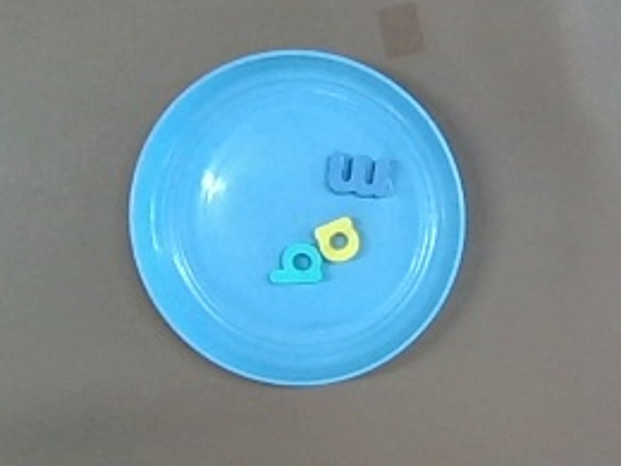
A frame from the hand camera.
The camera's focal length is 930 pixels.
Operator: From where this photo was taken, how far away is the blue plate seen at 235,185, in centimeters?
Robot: Looks like 56.2 cm.
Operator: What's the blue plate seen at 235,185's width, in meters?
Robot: Approximately 0.198 m.
